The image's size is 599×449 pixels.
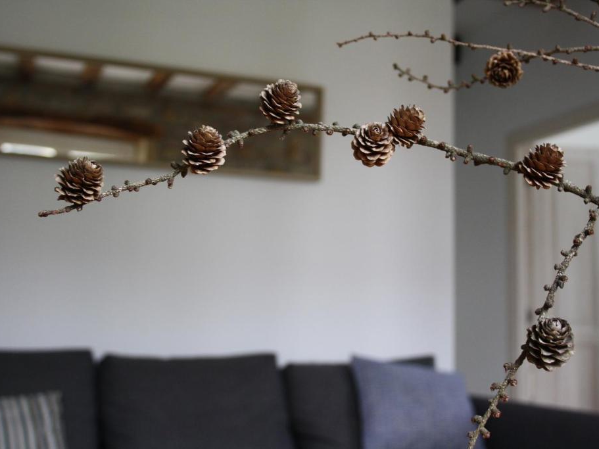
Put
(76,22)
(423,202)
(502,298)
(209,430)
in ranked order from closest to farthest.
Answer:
(209,430) < (76,22) < (423,202) < (502,298)

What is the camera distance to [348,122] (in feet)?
12.2

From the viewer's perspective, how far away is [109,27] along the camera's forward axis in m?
3.30

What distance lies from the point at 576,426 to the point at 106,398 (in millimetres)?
1743

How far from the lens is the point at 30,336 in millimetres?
3088

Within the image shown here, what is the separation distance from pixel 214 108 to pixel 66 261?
98cm

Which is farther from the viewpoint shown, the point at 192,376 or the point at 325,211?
the point at 325,211

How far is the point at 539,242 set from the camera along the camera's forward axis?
503 centimetres

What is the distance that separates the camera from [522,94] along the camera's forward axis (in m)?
4.98

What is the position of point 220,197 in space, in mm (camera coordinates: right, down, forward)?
(-371, -127, 3426)

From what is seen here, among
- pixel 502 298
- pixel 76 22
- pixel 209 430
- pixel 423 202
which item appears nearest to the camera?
pixel 209 430

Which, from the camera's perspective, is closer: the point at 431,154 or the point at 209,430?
the point at 209,430

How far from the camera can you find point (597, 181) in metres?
5.30

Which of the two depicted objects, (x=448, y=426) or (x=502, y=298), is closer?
(x=448, y=426)

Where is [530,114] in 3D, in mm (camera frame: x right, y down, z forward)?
(1537, -736, 4887)

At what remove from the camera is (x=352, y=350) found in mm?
3616

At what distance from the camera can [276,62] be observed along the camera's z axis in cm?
359

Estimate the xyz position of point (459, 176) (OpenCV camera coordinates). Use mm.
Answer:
(1245, -374, 5706)

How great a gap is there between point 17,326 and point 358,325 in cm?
159

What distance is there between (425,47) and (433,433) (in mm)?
2074

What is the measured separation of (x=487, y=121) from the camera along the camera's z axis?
538 centimetres

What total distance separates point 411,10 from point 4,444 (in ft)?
9.44

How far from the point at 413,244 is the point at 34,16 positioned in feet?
6.92
